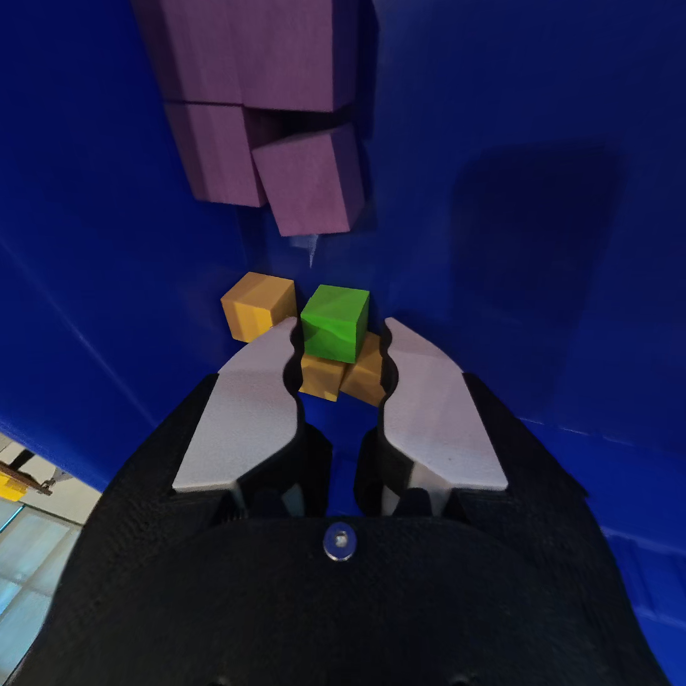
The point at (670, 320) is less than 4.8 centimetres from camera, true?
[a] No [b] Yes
[a]
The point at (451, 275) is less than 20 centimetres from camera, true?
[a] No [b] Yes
[b]
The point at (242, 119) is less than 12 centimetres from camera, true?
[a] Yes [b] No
[a]
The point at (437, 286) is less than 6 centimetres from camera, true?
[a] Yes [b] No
[b]
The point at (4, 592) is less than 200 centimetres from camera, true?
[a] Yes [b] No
[b]
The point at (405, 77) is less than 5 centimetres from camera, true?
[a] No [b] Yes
[a]
